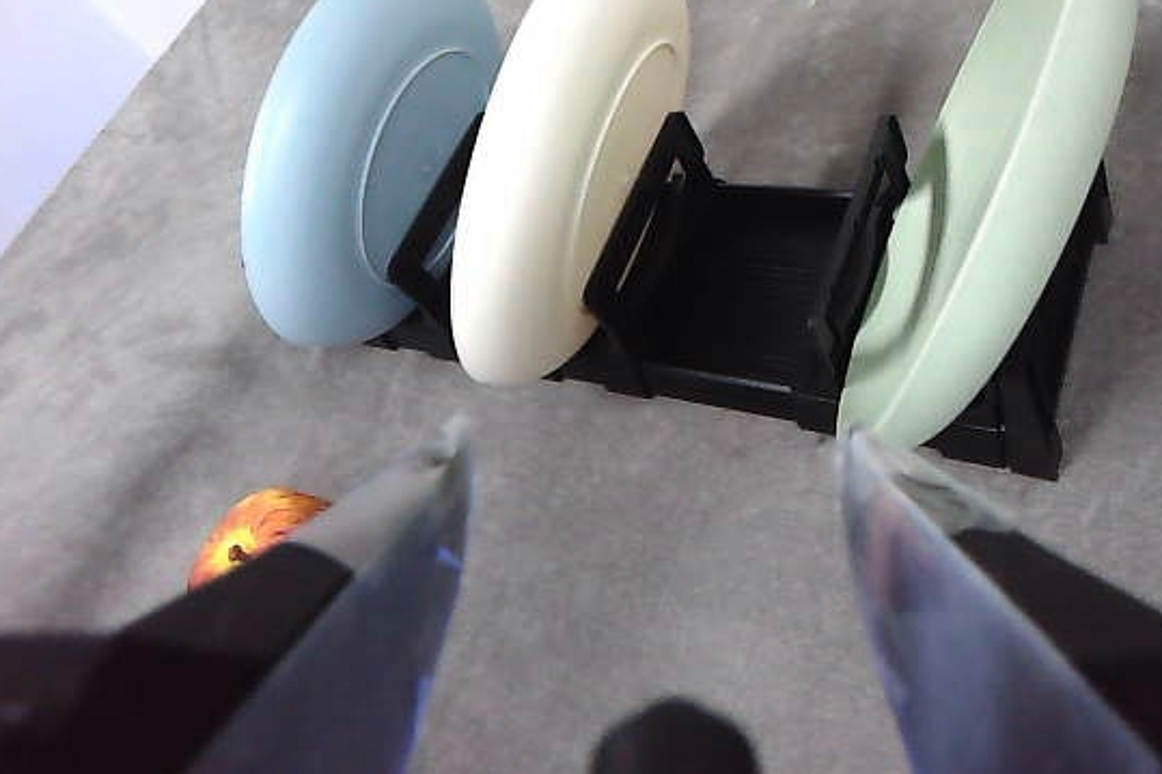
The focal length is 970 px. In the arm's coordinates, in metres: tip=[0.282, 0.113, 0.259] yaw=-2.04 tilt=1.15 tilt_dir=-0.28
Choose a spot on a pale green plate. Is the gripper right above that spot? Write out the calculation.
Pale green plate: at (1003, 175)
Where the gripper would land: below the picture
Error right in the picture ~ 0.061 m
Error up in the picture ~ 0.105 m
Picture right, in the arm's axes = (cos(yaw), sin(yaw)) = (cos(-2.04), sin(-2.04)) = (-0.452, -0.892)
Picture up, in the arm's axes = (-sin(yaw), cos(yaw)) = (0.892, -0.452)
Move = error right * picture right + error up * picture up = 0.061 * (-0.452, -0.892) + 0.105 * (0.892, -0.452) = (0.066, -0.102) m
New position = tip + move = (0.282, 0.113) + (0.066, -0.102) = (0.348, 0.011) m
Length of the move = sqrt(0.066**2 + (-0.102)**2) = 0.121 m
Lined up (within 0.02 m)? 0.121 >= 0.02, so no
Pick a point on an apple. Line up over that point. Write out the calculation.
Apple: at (261, 520)
Where the gripper would land: below the picture
Error right in the picture ~ -0.279 m
Error up in the picture ~ 0.144 m
Picture right, in the arm's axes = (cos(yaw), sin(yaw)) = (cos(-2.04), sin(-2.04)) = (-0.452, -0.892)
Picture up, in the arm's axes = (-sin(yaw), cos(yaw)) = (0.892, -0.452)
Move = error right * picture right + error up * picture up = -0.279 * (-0.452, -0.892) + 0.144 * (0.892, -0.452) = (0.255, 0.184) m
New position = tip + move = (0.282, 0.113) + (0.255, 0.184) = (0.537, 0.297) m
Length of the move = sqrt(0.255**2 + 0.184**2) = 0.314 m
Lined up already (within 0.02 m)? 0.314 >= 0.02, so no
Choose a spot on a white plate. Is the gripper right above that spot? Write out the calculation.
White plate: at (591, 74)
Where the gripper would land: below the picture
Error right in the picture ~ -0.054 m
Error up in the picture ~ 0.200 m
Picture right, in the arm's axes = (cos(yaw), sin(yaw)) = (cos(-2.04), sin(-2.04)) = (-0.452, -0.892)
Picture up, in the arm's axes = (-sin(yaw), cos(yaw)) = (0.892, -0.452)
Move = error right * picture right + error up * picture up = -0.054 * (-0.452, -0.892) + 0.200 * (0.892, -0.452) = (0.203, -0.042) m
New position = tip + move = (0.282, 0.113) + (0.203, -0.042) = (0.485, 0.071) m
Length of the move = sqrt(0.203**2 + (-0.042)**2) = 0.207 m
Lined up (within 0.02 m)? 0.207 >= 0.02, so no
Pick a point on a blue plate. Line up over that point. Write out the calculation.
Blue plate: at (386, 72)
Where the gripper would land: below the picture
Error right in the picture ~ -0.165 m
Error up in the picture ~ 0.279 m
Picture right, in the arm's axes = (cos(yaw), sin(yaw)) = (cos(-2.04), sin(-2.04)) = (-0.452, -0.892)
Picture up, in the arm's axes = (-sin(yaw), cos(yaw)) = (0.892, -0.452)
Move = error right * picture right + error up * picture up = -0.165 * (-0.452, -0.892) + 0.279 * (0.892, -0.452) = (0.323, 0.021) m
New position = tip + move = (0.282, 0.113) + (0.323, 0.021) = (0.605, 0.134) m
Length of the move = sqrt(0.323**2 + 0.021**2) = 0.324 m
Lined up already (within 0.02 m)? 0.324 >= 0.02, so no
